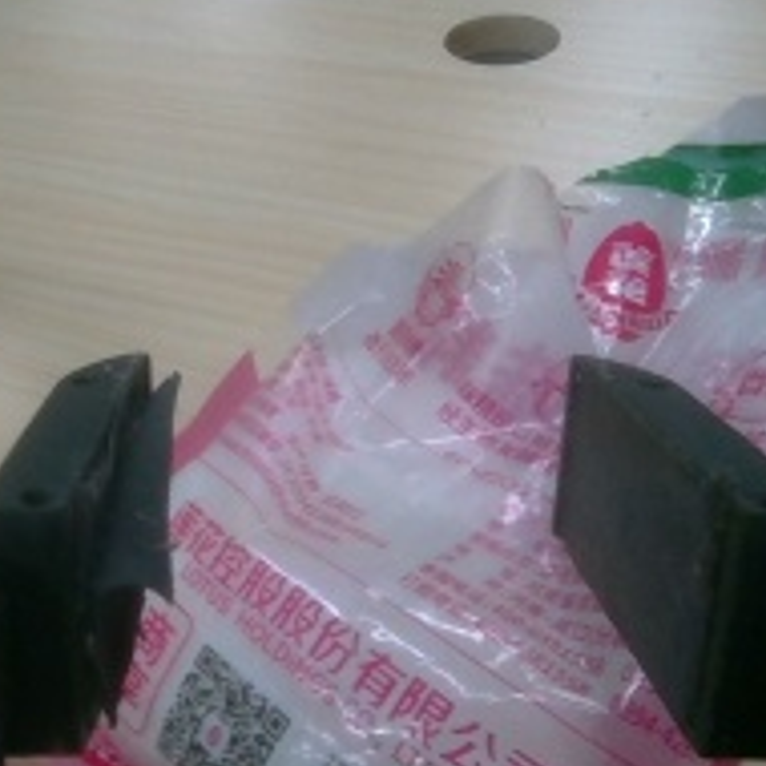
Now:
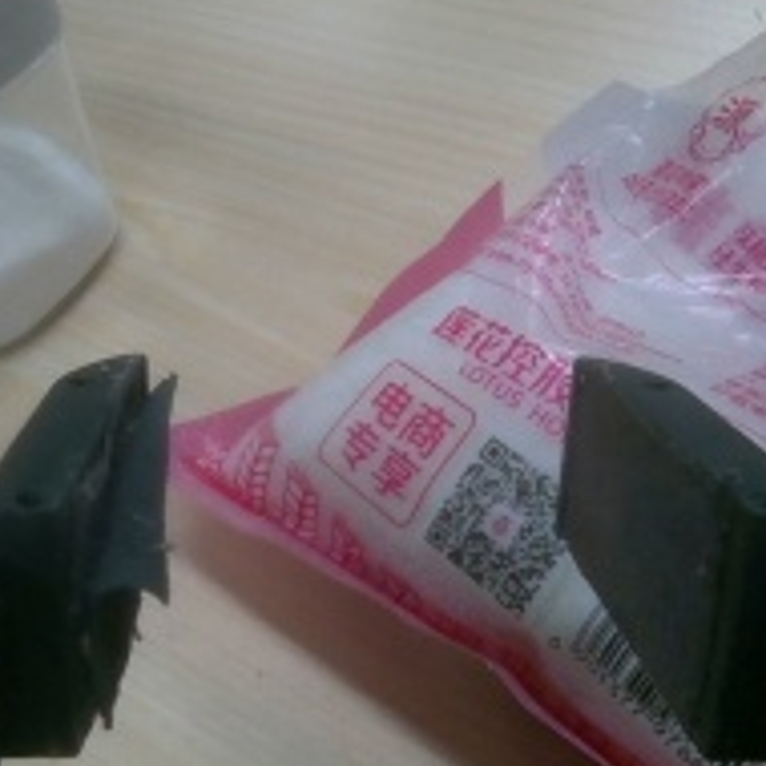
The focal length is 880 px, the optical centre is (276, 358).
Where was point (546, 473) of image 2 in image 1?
[250, 681]
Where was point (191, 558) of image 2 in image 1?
out of view
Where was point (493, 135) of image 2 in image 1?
[293, 268]
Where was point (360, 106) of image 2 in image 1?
[169, 248]
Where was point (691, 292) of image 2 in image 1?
[420, 454]
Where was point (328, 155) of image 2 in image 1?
[135, 303]
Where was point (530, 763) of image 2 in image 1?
out of view
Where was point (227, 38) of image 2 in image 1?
[47, 185]
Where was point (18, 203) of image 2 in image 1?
out of view
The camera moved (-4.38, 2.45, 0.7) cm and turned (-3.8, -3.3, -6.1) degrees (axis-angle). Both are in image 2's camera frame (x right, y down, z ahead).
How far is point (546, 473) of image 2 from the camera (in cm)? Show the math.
In image 1: (250, 681)
Lens distortion: small
Without the rotation = (250, 681) rotated by (3.8, 3.3, 6.1) degrees = (270, 614)
Parallax in x = 270 − 546 = -276 px
Pixels from centre = 270 − 276 = -6 px
Depth = (focal length × move right − pixels from centre × move ahead) ÷ parallax = (880 × (-4.38) − (-6) × 0.7) ÷ (-276) = (-3854.4 − (-4.2)) ÷ (-276) = -3850.2 ÷ (-276) = 13.9 cm
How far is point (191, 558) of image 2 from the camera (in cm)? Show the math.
In image 1: out of view, so can't triangulate
Depth ≈ 19.0 cm
